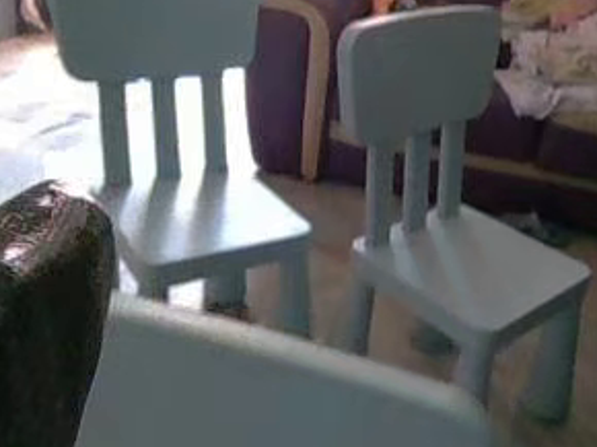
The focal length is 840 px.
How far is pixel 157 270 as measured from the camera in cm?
123.6

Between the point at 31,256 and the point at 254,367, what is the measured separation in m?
0.408

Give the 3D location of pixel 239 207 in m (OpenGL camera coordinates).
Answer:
(-0.101, 0.029, -1.419)

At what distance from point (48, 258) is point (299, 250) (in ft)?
4.217

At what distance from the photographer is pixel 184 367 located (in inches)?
19.32

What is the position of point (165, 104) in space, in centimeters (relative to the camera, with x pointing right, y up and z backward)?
(-23.0, 20.6, -143.4)

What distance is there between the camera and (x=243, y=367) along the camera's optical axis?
0.481m

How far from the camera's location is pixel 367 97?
3.944 ft

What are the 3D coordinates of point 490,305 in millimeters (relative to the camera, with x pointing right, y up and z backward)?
(279, -119, -1225)

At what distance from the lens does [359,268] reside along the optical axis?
1.335 metres

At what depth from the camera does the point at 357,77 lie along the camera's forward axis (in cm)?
117.5

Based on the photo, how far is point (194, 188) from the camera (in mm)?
1466

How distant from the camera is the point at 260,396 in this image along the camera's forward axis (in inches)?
19.04

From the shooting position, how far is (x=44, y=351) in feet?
0.259
